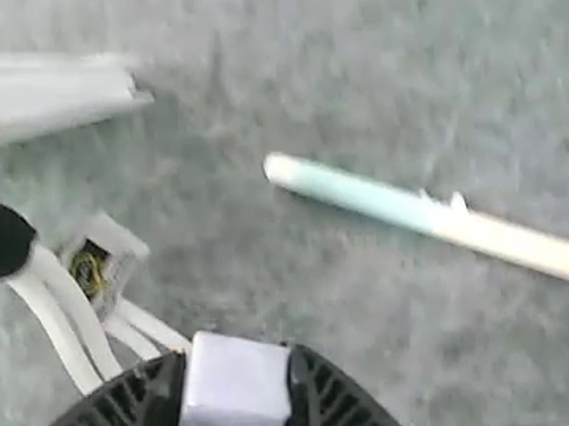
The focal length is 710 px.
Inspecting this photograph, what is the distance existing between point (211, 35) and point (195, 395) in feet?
0.84

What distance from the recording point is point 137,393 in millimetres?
121

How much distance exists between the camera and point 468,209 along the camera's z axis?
11.11 inches

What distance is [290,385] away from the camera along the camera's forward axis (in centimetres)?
12.3

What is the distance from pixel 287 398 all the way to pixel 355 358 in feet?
0.50

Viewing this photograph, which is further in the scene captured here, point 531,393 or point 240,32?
point 240,32

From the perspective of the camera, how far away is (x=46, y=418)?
0.29m

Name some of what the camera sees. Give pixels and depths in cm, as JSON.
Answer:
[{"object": "printed sleeve", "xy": [227, 399], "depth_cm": 12.0}]

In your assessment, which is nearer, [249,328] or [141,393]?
[141,393]

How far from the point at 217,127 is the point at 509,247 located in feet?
0.46

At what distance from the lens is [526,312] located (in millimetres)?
262

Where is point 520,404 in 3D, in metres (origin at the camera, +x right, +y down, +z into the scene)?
(0.084, 0.068, 0.251)

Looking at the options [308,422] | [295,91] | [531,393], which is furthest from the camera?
[295,91]

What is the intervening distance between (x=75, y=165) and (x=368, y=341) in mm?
163

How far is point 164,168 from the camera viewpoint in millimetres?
325

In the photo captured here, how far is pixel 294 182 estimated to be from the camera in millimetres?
299

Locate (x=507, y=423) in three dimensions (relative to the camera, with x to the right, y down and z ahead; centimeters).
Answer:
(7.9, 7.4, 25.0)

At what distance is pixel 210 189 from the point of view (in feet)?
1.03
